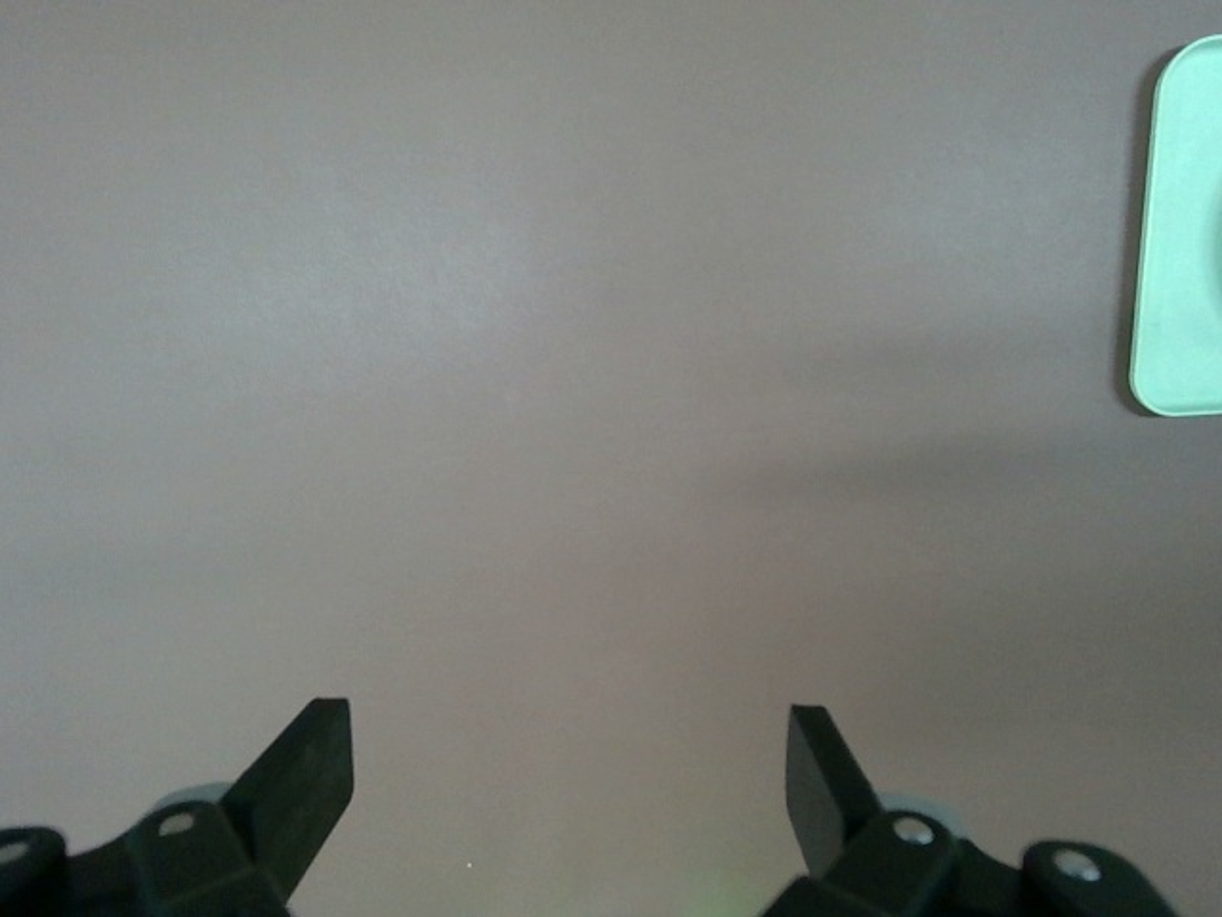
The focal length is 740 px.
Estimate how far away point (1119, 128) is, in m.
0.53
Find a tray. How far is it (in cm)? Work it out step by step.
Pixel: (1177, 323)
Edge pixels: (1176, 56), (1176, 415)
Apparent span = 415 − 56 = 359 px
Real span ≈ 25.7 cm
Distance from the camera = focal length × real span ÷ apparent span = 740 × 25.7 ÷ 359 = 53.0 cm
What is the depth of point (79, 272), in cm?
57.7
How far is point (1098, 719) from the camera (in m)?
0.62
